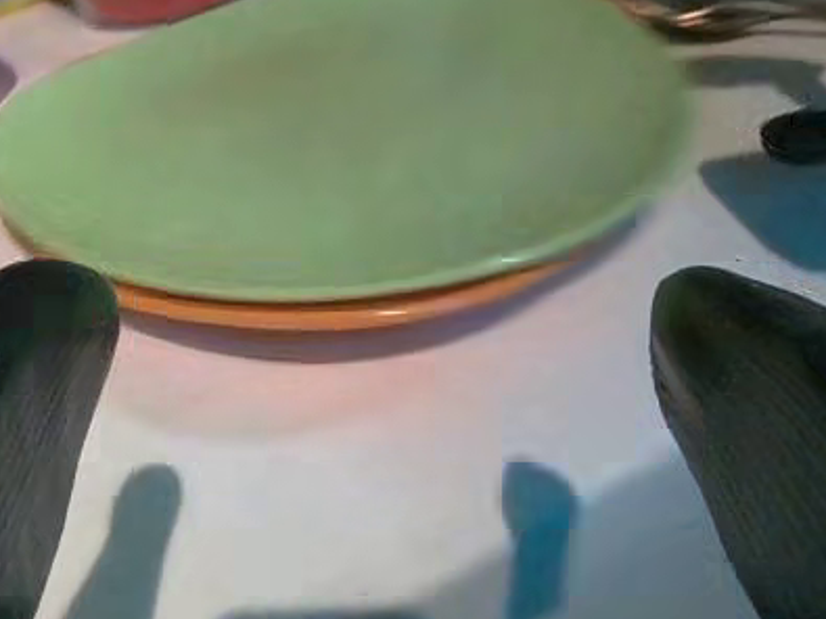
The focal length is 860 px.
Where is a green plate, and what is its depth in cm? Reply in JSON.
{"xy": [448, 118], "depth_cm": 27.8}
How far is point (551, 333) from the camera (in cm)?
19.8
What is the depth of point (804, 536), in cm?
7.3
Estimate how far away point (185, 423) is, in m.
0.194
